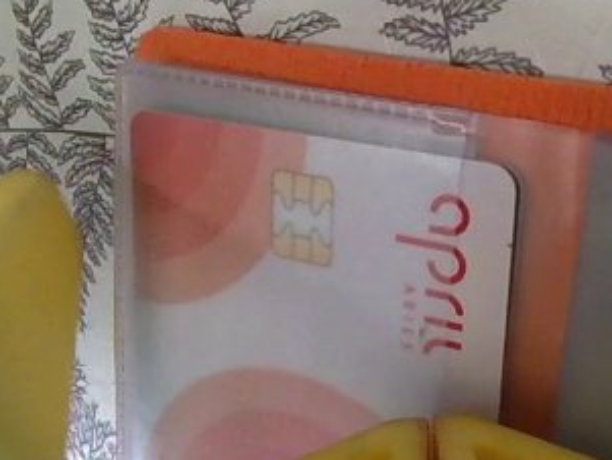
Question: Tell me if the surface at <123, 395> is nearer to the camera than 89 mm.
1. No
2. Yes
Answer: 1

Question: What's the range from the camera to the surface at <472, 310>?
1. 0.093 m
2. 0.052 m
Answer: 1

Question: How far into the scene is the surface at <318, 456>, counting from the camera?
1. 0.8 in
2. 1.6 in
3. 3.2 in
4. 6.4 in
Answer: 3

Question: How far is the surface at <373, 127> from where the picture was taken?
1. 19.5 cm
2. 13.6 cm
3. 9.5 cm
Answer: 3

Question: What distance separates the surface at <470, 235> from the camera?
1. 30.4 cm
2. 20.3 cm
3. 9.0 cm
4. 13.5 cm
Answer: 3

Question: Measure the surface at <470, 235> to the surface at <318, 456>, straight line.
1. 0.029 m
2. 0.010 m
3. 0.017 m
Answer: 1

